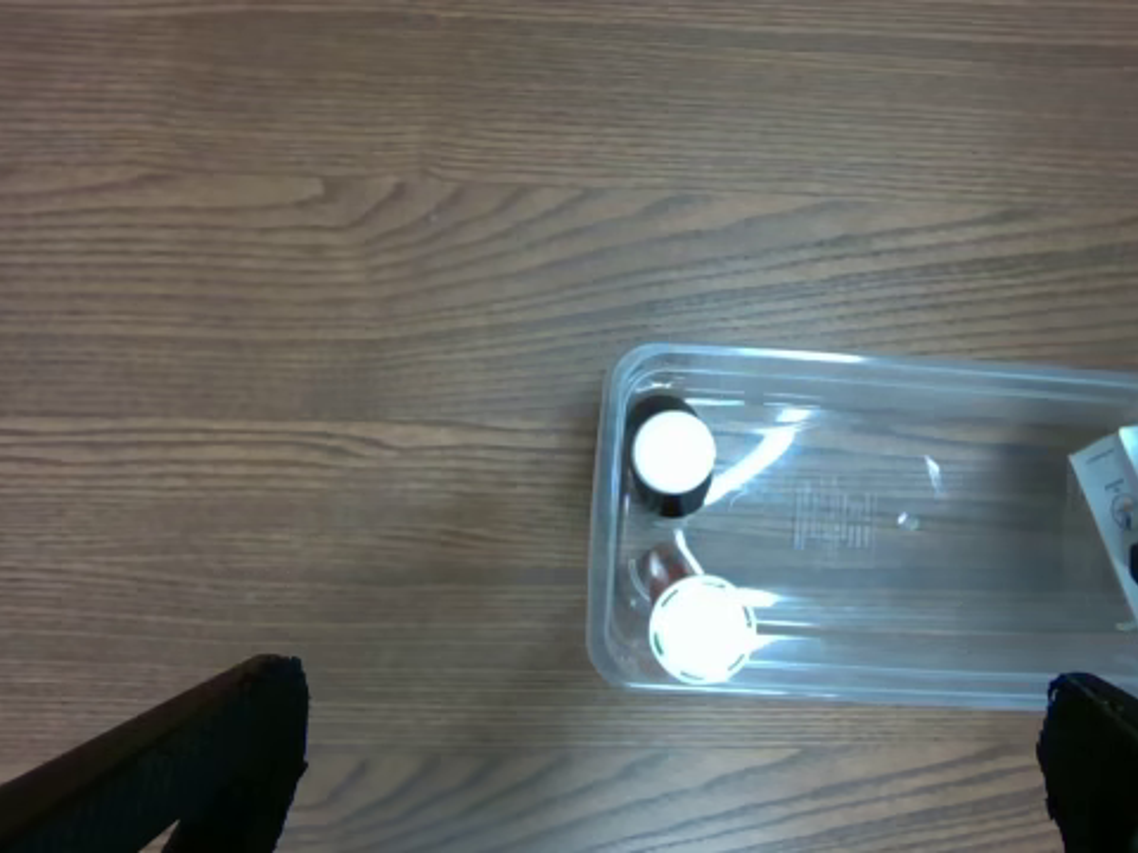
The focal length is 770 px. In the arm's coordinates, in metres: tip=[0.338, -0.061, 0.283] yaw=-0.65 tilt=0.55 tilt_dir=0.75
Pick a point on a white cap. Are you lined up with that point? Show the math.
White cap: at (702, 626)
Where the gripper would land: (609, 548)
Error right in the image ≈ 0.026 m
Error up in the image ≈ -0.015 m
Image right, in the arm's axes = (cos(yaw), sin(yaw)) = (cos(-0.65), sin(-0.65)) = (0.796, -0.605)
Image up, in the arm's axes = (-sin(yaw), cos(yaw)) = (0.605, 0.796)
Move = error right × image right + error up × image up = 0.026 × (0.796, -0.605) + (-0.015) × (0.605, 0.796) = (0.012, -0.028) m
New position = tip + move = (0.338, -0.061) + (0.012, -0.028) = (0.350, -0.089) m
Length of the move = √(0.012² + (-0.028)²) = 0.030 m
Lined up (within 0.02 m)? 0.030 ≥ 0.02, so no
